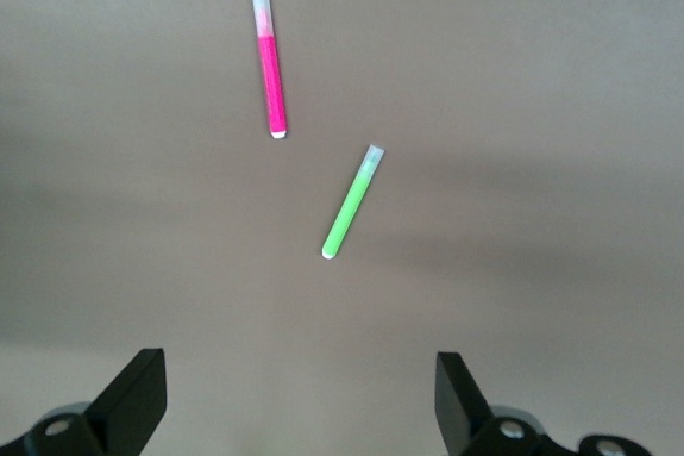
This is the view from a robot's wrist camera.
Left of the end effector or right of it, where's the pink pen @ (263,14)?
Left.

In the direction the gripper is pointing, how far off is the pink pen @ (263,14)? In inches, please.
11.3 in.

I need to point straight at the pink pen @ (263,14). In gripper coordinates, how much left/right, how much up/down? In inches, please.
2.1 in left, 7.7 in up.

